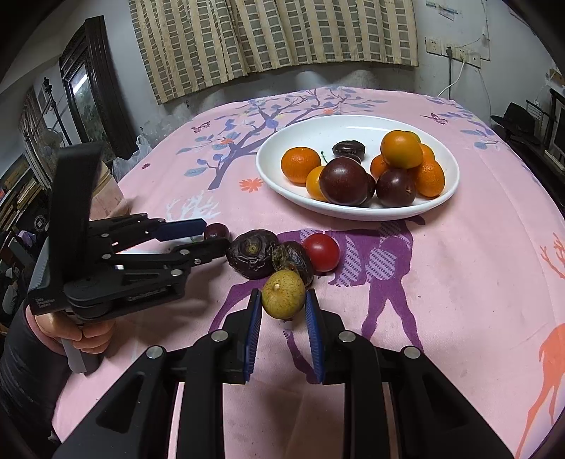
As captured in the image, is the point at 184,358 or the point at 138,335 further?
the point at 138,335

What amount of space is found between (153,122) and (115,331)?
155.1 centimetres

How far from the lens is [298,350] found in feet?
0.447

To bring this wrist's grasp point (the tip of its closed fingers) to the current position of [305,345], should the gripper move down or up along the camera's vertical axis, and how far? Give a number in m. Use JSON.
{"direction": "down", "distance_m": 0.036}

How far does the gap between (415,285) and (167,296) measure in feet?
0.582

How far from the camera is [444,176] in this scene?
166 mm

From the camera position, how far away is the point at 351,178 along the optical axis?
15.5 cm

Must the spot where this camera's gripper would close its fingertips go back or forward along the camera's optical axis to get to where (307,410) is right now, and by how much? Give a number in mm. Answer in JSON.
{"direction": "back", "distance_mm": 25}

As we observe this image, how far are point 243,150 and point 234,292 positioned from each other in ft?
0.888

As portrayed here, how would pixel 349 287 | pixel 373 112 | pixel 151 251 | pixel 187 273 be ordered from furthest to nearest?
pixel 373 112, pixel 151 251, pixel 349 287, pixel 187 273

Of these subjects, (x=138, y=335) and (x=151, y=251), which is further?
(x=151, y=251)

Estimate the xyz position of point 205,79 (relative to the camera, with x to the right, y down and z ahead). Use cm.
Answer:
(-38.1, -78.0, 79.2)

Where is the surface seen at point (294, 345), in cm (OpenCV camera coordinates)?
(0.7, 7.3, 13.9)

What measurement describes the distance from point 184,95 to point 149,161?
2.663 ft

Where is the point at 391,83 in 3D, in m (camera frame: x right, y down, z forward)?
(0.527, -0.772, 0.760)

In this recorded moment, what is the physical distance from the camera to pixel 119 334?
0.161 m

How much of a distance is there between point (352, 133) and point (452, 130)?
24.0cm

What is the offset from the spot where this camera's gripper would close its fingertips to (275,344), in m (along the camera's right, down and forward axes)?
(-0.007, 0.037, 0.012)

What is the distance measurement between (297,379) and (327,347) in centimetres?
7.0

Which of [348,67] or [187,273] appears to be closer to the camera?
[187,273]

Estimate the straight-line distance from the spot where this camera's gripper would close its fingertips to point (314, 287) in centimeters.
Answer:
4.3

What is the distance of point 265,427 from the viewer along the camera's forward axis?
9.9cm

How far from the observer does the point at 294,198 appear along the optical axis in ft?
0.612

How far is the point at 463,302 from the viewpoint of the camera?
0.401 feet

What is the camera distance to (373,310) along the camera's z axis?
0.469 ft

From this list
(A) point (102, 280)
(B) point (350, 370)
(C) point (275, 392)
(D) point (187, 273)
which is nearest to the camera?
(B) point (350, 370)

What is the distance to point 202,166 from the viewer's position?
34.8cm
